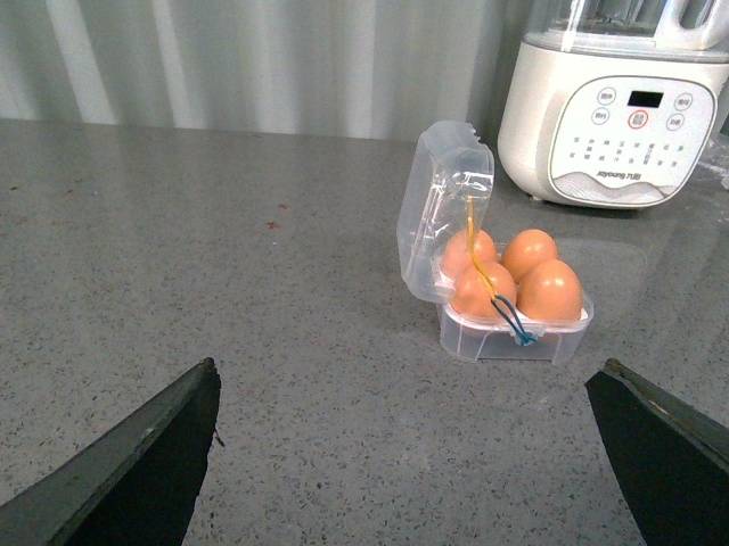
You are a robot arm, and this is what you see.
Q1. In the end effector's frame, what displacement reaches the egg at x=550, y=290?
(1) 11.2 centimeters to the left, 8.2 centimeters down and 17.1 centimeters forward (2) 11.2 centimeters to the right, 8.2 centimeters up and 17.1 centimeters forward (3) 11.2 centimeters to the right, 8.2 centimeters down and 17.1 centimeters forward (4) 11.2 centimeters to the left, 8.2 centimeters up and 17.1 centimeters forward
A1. 3

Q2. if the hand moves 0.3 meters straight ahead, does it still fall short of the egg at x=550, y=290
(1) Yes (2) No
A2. 2

